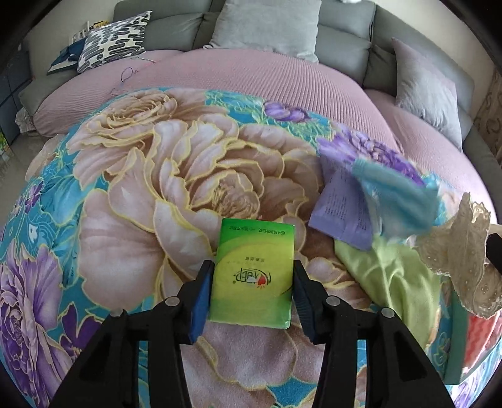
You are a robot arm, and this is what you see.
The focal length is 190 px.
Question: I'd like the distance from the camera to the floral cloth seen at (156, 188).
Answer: 15 cm from the camera.

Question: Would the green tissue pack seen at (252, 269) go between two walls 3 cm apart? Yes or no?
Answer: No.

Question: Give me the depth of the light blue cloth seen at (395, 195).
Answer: Its depth is about 12 cm.

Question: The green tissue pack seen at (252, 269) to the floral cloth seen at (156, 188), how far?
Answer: My estimate is 11 cm.

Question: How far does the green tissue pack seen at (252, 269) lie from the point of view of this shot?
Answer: Somewhere near 10 cm.

